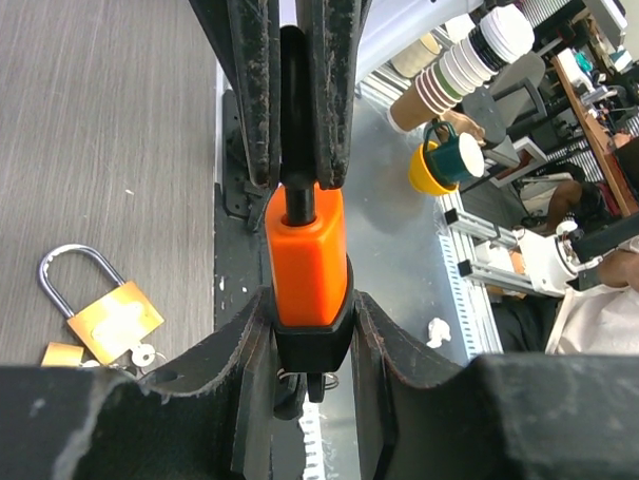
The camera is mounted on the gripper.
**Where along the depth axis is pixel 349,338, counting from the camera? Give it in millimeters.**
118 millimeters

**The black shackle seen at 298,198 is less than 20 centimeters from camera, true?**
yes

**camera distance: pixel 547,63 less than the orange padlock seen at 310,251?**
no

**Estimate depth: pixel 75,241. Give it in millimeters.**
382 millimeters

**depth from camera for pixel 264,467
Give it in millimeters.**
97 millimeters

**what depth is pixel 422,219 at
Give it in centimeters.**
78.6 centimeters

